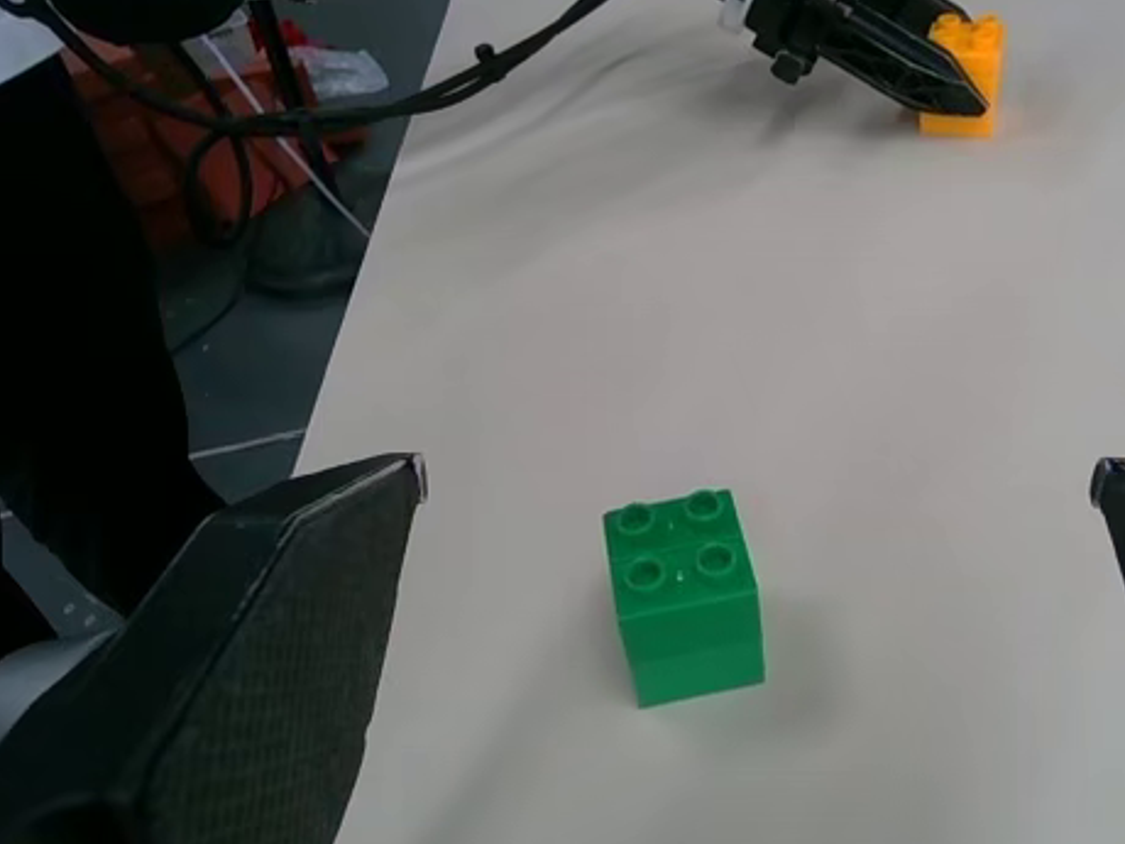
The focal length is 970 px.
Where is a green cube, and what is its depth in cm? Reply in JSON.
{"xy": [683, 585], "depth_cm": 20.6}
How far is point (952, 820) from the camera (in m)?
0.196
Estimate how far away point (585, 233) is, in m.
0.386
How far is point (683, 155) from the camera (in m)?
0.426
